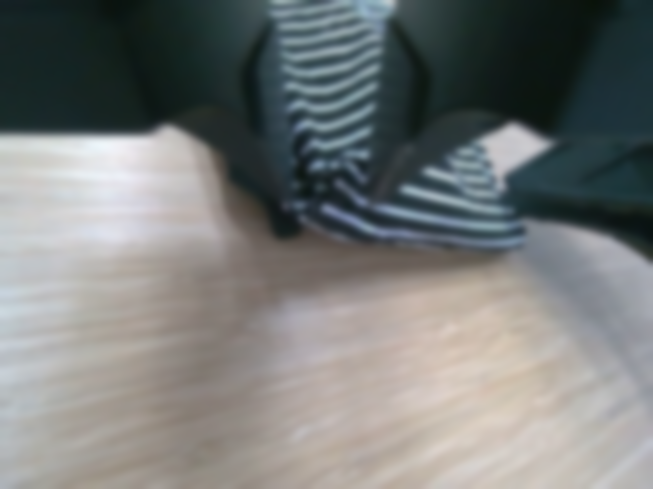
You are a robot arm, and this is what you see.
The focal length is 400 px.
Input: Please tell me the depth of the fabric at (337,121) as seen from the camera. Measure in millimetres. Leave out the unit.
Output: 189
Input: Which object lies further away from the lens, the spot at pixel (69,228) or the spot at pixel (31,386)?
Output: spot at pixel (69,228)
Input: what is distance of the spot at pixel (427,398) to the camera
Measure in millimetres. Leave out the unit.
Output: 170
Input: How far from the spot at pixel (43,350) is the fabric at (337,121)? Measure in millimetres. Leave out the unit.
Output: 145
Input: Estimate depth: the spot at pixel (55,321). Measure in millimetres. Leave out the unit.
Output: 120
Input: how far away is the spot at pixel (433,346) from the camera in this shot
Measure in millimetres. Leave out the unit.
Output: 186
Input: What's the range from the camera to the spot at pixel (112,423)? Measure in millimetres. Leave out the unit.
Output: 114
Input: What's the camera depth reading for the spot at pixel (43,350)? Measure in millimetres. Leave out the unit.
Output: 115
